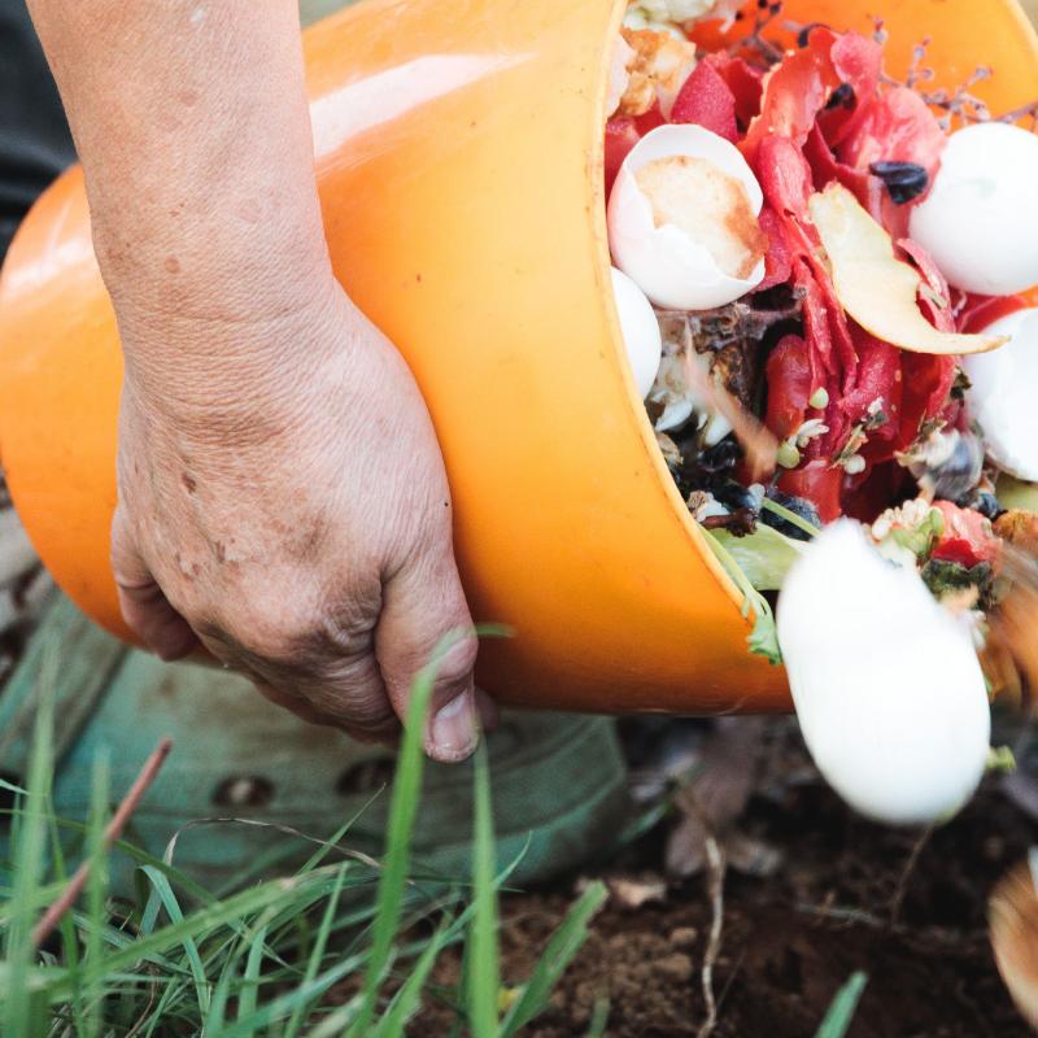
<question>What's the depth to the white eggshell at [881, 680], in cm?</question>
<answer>Depth: 37.8 cm.</answer>
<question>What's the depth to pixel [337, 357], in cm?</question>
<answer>Depth: 41.9 cm.</answer>
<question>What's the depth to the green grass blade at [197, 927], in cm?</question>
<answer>Depth: 34.8 cm.</answer>
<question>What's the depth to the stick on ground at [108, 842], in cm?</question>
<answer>Depth: 34.5 cm.</answer>
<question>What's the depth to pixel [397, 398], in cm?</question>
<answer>Depth: 42.2 cm.</answer>
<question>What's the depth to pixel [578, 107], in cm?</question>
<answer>Depth: 40.2 cm.</answer>
